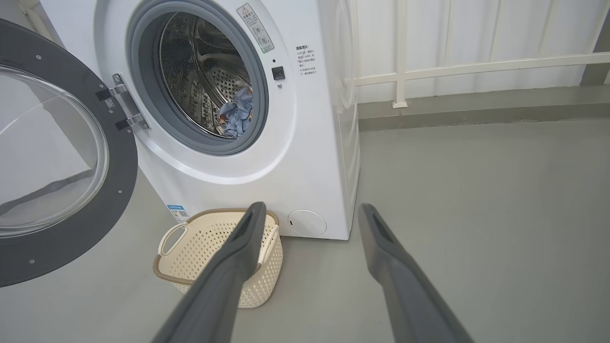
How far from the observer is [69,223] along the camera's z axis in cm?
43.8

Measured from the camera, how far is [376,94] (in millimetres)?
1207

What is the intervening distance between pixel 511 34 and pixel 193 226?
1417 millimetres

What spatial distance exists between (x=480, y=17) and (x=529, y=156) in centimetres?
60.8

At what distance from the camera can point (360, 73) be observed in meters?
1.15

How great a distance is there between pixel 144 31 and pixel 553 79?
5.193 feet

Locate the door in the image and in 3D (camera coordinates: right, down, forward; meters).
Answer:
(71, 247), at (-0.464, 0.153, 0.446)

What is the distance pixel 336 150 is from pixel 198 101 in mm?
418

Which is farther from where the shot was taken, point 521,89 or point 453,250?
point 521,89

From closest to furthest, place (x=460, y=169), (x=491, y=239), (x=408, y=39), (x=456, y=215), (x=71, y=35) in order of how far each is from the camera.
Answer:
(x=71, y=35), (x=491, y=239), (x=456, y=215), (x=460, y=169), (x=408, y=39)

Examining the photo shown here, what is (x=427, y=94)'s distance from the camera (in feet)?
3.94

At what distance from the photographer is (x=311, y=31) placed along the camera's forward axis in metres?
0.36

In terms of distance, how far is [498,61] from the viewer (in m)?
1.00

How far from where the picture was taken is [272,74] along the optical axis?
429 mm

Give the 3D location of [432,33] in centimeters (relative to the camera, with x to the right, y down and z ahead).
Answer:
(57.6, -61.8, 102.8)

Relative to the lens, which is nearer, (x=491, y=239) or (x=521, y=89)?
(x=491, y=239)

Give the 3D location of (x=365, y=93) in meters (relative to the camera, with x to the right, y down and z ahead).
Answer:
(0.317, -0.405, 1.217)

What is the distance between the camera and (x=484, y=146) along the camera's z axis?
904mm
